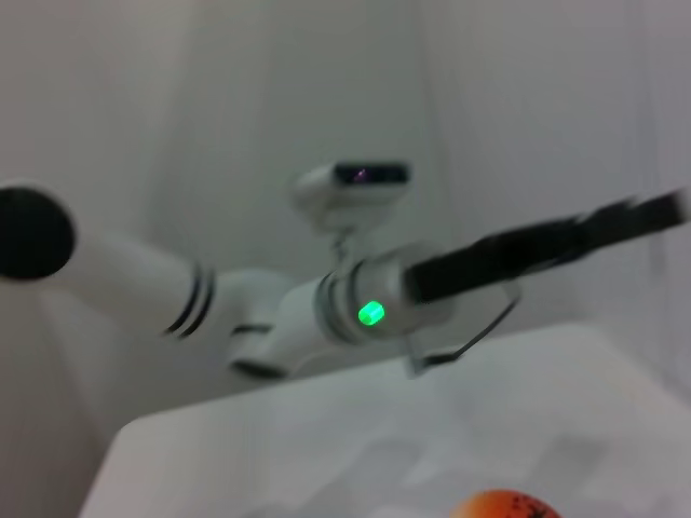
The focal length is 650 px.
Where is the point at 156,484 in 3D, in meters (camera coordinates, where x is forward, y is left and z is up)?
(0.439, 0.131, -0.149)

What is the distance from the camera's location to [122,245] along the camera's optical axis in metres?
0.306

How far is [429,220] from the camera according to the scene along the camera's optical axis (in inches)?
23.42

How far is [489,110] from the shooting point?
0.524 metres

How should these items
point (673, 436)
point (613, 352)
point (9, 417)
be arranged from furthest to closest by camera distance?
1. point (9, 417)
2. point (613, 352)
3. point (673, 436)

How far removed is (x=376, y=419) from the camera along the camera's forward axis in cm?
46.6

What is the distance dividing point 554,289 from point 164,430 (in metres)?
0.334

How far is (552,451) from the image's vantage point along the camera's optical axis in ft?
1.300

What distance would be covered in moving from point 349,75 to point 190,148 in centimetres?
14.5

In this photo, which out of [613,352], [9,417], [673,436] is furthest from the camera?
[9,417]

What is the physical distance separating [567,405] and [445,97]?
272 millimetres

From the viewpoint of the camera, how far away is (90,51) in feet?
1.675

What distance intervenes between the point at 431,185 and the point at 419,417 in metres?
0.220

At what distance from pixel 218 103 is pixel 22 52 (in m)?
0.149

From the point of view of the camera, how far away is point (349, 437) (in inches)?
17.70

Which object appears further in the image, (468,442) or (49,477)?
(49,477)

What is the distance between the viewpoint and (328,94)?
21.56 inches

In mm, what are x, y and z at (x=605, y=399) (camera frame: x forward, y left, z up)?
(434, -166, -92)

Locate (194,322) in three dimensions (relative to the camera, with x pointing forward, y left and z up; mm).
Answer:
(325, 78, -31)

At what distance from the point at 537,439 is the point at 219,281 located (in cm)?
22.3

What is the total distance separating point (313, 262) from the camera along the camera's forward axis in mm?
580

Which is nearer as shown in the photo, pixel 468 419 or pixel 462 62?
pixel 468 419

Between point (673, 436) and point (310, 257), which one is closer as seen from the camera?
point (673, 436)
